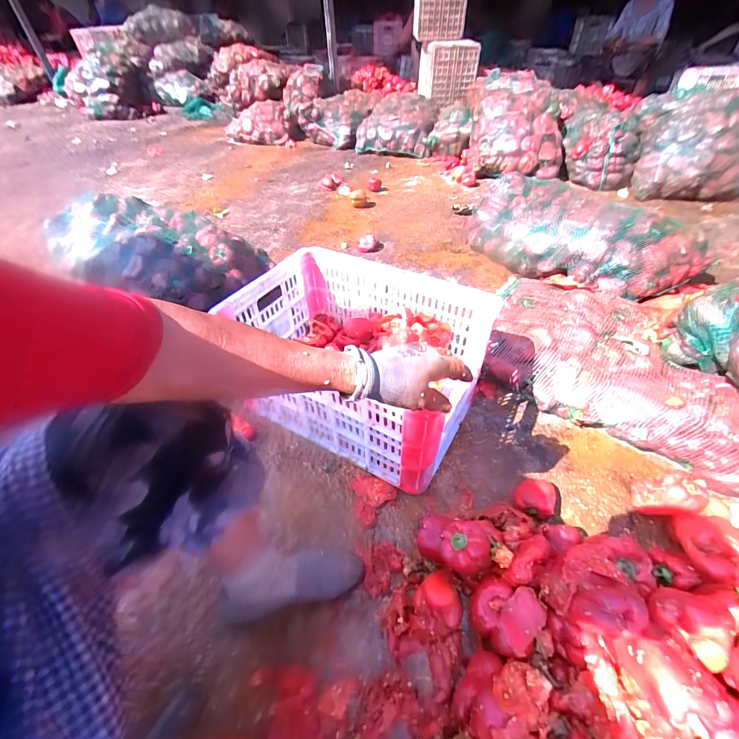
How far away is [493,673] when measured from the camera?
1.652ft

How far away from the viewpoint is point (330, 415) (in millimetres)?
740

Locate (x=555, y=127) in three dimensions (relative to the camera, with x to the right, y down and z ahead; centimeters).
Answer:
(95.0, -124.1, 183.8)

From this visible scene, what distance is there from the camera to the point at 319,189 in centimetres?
208.6

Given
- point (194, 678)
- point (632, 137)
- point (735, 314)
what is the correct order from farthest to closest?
point (632, 137) → point (735, 314) → point (194, 678)

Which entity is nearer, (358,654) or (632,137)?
(358,654)

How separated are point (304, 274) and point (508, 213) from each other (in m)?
0.875

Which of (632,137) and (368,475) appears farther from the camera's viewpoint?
(632,137)

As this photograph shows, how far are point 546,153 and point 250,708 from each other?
95.31 inches

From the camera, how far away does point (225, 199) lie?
6.789 ft

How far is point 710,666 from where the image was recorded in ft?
1.547

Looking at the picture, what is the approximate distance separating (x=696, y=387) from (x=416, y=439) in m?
0.669

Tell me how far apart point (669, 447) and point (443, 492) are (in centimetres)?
49.5

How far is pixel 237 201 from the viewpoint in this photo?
6.736ft

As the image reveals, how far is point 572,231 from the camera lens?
3.852ft

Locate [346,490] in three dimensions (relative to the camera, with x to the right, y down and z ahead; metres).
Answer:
(-0.051, 0.266, 0.788)

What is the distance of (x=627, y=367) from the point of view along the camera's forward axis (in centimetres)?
85.3

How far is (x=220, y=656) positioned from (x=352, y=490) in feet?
1.157

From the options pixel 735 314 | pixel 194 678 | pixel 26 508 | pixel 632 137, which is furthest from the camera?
pixel 632 137

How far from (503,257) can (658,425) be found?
0.801m

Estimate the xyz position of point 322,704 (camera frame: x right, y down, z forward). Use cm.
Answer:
(-7.0, 49.6, 53.1)

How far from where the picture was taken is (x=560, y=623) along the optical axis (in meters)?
0.520
